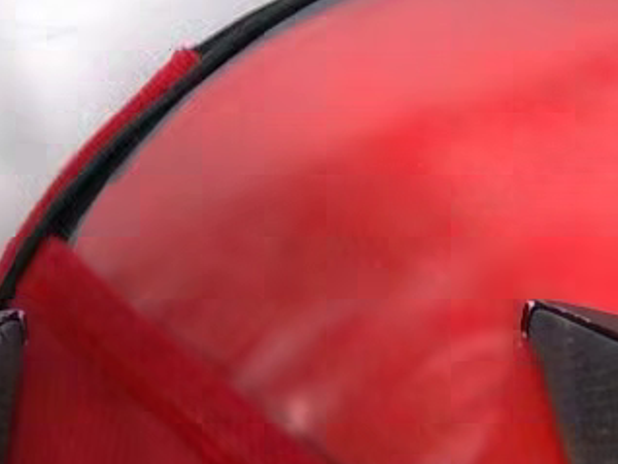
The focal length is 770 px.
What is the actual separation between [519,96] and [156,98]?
0.203 ft

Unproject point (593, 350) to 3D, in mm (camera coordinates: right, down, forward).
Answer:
(31, 13, 90)

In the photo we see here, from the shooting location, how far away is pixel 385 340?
0.343ft

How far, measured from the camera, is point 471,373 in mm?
104

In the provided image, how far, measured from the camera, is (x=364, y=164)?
0.122 m

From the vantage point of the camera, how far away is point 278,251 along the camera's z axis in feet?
0.371

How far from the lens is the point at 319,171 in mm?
121

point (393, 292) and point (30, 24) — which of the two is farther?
point (30, 24)

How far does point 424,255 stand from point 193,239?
34 millimetres

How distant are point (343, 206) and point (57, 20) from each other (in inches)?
4.23

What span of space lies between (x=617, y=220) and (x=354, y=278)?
0.129 feet

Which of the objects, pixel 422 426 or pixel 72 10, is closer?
pixel 422 426

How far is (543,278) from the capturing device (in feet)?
0.373

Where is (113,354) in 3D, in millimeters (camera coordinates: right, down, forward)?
(-27, 17, 103)

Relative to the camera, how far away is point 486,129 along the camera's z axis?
0.128 m

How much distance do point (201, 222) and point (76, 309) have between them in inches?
0.92

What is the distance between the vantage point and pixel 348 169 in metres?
0.121

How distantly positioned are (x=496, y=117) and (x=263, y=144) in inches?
1.48

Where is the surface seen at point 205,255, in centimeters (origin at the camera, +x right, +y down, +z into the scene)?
(-1.6, 0.3, 11.4)

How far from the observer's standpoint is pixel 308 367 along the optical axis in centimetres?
10.2

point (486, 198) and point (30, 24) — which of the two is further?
point (30, 24)
